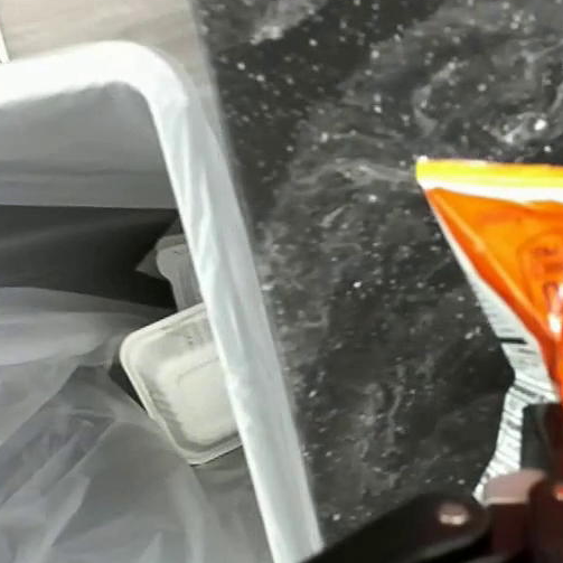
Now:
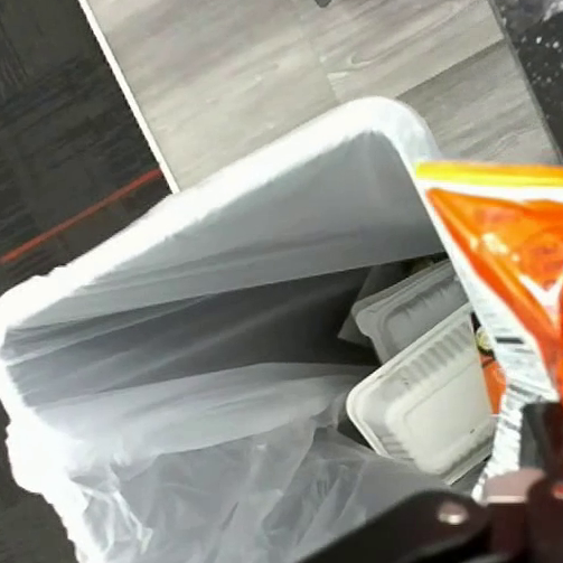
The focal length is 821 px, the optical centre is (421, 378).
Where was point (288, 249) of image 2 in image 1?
[56, 174]
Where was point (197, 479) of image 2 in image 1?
out of view
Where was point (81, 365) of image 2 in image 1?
out of view
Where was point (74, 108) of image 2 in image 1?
out of view
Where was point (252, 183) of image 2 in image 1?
out of view
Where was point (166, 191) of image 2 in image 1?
out of view
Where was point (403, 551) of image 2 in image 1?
on the gripper
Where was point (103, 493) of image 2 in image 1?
out of view
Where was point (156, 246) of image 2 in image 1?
out of view
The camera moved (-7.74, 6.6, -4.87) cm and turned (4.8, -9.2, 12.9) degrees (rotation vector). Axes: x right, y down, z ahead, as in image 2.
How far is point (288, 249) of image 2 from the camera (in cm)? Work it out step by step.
In image 1: (56, 174)
Lens distortion: small
With the camera's turn undone = (56, 174) rotated by (-4.8, 9.2, -12.9) degrees = (182, 321)
Disparity in x = 182 − 288 = -106 px
Pixels from centre = 182 − 421 = -239 px
Depth = (focal length × move right − pixels from centre × move ahead) / disparity = (821 × (-7.74) − (-239) × (-4.87)) / (-106) = (-6354.54 − 1163.93) / (-106) = -7518.47 / (-106) = 70.9 cm
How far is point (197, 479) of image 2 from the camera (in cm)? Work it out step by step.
In image 1: out of view, so can't triangulate
Depth ≈ 69.6 cm
